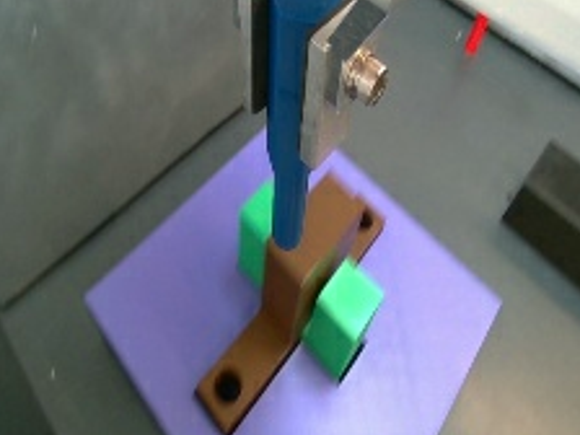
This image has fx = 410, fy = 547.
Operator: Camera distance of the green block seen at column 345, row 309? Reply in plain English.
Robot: That's 24.9 cm.
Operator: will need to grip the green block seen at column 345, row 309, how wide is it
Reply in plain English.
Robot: Somewhere near 3.2 cm.
